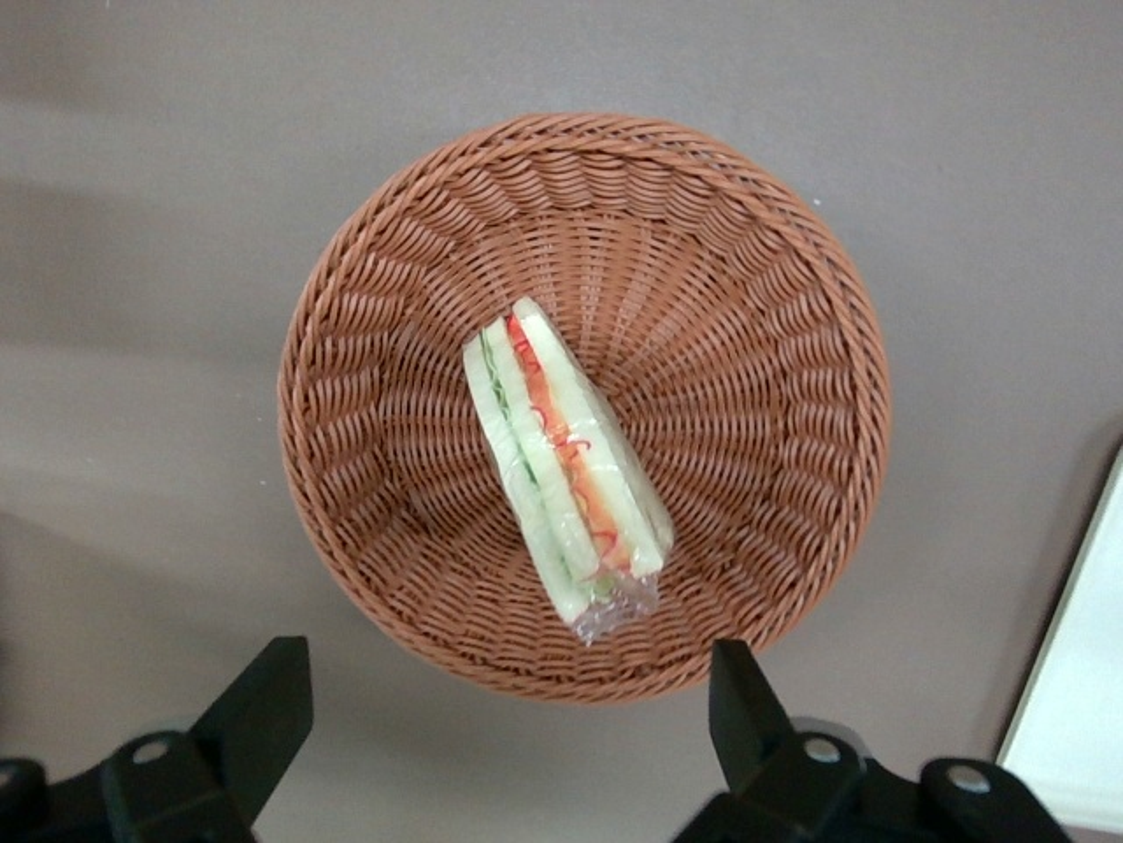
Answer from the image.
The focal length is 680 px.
Operator: Can you tell me whether the basket or the sandwich is closer to the camera?
Robot: the sandwich
Operator: How much is the distance from the basket at pixel (755, 336) to the sandwich at pixel (562, 462)?
Robot: about 13.3 centimetres
Operator: Do you know how wide the basket is?
Robot: about 28.7 centimetres
